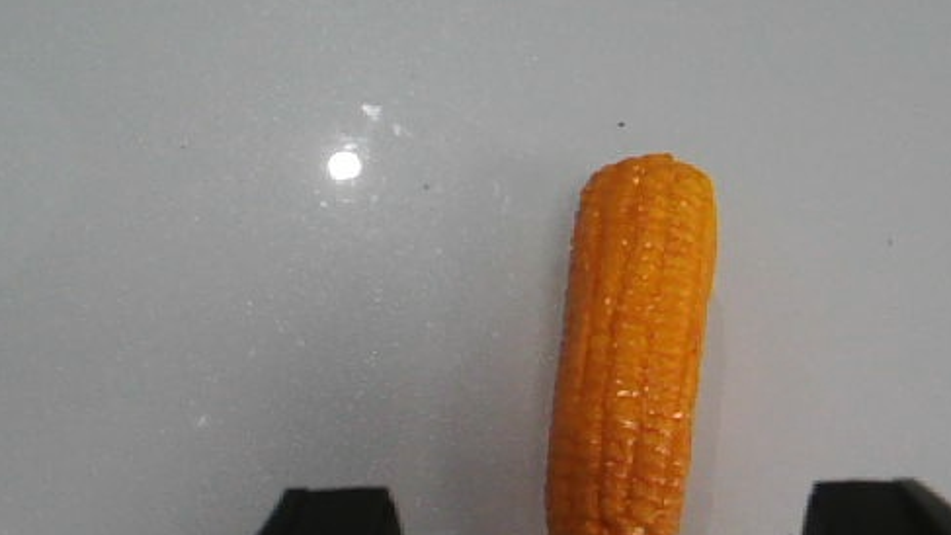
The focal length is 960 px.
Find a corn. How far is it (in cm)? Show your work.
Position in the image: (645, 233)
Opposite edges: (558, 380), (694, 397)
Size in pixels = √((694 - 558)² + (397 - 380)²) = 137 px
Real size ≈ 3.7 cm
Depth = focal length × real size / size in pixels = 960 × 3.7 / 137 = 25.9 cm
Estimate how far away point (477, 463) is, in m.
0.28
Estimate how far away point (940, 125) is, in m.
0.35
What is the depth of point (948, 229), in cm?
33.3
